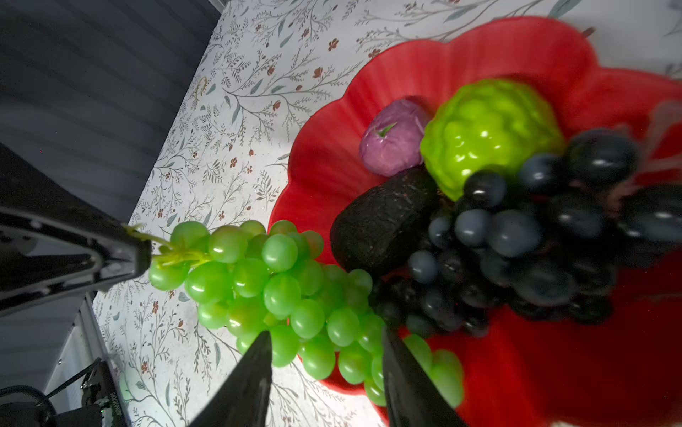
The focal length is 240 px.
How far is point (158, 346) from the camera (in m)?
0.349
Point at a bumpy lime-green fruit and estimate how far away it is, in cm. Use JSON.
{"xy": [493, 125], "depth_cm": 12.1}
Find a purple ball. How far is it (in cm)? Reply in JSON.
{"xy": [394, 134], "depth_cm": 17.1}
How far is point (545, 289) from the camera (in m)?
0.088
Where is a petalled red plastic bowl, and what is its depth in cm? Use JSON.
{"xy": [543, 372], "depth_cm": 11.8}
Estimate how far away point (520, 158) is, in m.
0.117
